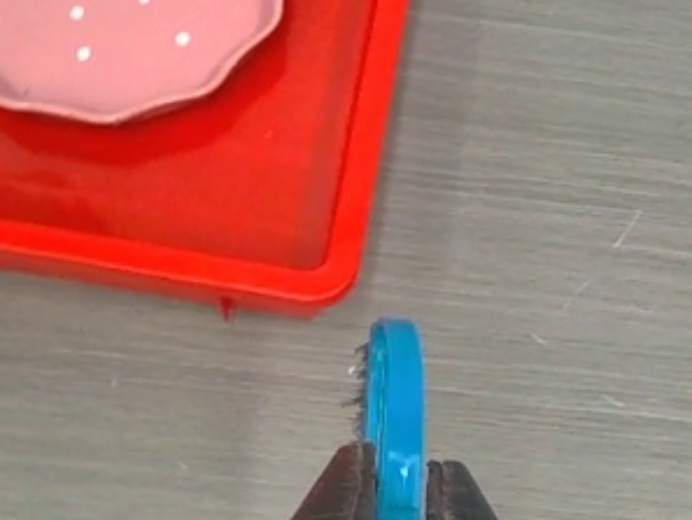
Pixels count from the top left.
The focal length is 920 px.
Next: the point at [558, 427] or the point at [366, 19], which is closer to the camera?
the point at [558, 427]

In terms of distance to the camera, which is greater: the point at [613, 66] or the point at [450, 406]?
the point at [613, 66]

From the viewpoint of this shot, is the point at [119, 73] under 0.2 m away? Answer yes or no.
no

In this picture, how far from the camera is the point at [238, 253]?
approx. 0.464 m

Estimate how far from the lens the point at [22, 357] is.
approx. 0.443 m

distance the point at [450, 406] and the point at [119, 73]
approx. 0.239 m

